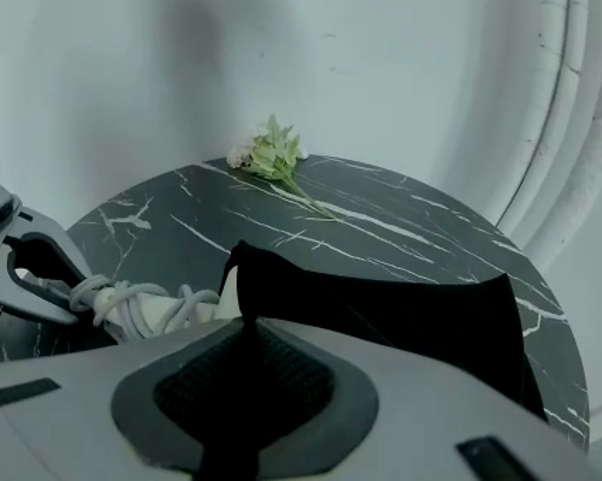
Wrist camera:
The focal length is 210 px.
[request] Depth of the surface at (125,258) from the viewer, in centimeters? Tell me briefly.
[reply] The surface at (125,258) has a depth from the camera of 20.9 centimeters.
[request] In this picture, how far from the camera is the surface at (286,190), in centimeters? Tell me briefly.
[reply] Looking through the camera, the surface at (286,190) is about 37.5 centimeters away.
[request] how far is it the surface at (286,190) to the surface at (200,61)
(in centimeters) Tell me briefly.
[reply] Straight-line distance, the surface at (286,190) to the surface at (200,61): 31.8 centimeters.
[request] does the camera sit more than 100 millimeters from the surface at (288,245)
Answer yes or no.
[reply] Yes.
